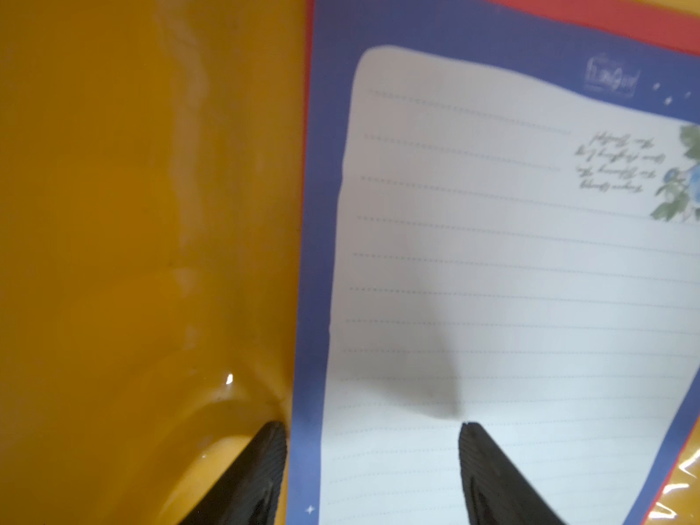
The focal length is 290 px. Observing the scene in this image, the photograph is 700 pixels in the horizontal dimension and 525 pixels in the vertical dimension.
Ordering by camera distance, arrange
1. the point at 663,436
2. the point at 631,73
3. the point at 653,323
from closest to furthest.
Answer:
1. the point at 631,73
2. the point at 653,323
3. the point at 663,436

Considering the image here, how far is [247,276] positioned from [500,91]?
79mm

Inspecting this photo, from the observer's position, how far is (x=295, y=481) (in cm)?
10.4

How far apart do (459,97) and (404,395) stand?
86 mm

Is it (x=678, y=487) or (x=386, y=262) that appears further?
(x=678, y=487)

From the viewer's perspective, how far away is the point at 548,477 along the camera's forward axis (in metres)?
0.117

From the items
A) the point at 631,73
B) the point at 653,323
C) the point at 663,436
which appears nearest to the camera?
the point at 631,73

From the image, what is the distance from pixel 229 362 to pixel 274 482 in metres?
0.036

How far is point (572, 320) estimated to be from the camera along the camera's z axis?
0.306 feet

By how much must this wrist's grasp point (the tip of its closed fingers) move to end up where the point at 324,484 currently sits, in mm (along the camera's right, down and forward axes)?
(-15, 23, 12)

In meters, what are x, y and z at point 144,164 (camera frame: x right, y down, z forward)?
(-0.046, -0.020, 0.069)

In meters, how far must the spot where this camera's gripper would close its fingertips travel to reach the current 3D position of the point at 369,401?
0.009

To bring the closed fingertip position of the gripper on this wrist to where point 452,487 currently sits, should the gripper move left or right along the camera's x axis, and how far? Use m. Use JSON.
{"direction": "right", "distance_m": 0.035}

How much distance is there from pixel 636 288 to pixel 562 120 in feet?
0.200

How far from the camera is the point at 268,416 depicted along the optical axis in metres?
0.096

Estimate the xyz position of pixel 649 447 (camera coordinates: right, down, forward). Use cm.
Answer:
(13.2, 7.6, 11.9)

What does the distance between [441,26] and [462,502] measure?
0.153 meters

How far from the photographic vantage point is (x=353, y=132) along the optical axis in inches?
2.82

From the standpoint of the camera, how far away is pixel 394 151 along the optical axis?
73 mm

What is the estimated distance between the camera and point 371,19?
0.065 meters

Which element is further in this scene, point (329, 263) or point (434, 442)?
point (434, 442)

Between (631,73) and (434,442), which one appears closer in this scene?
(631,73)

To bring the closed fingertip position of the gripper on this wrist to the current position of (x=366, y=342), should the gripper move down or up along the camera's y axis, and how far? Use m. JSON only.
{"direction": "up", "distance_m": 0.028}

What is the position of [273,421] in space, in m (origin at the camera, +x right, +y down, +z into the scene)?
(-0.024, 0.046, 0.093)

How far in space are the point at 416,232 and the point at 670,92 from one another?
76 millimetres

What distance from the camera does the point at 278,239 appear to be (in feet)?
0.264

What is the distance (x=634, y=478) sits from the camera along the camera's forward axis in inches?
4.90
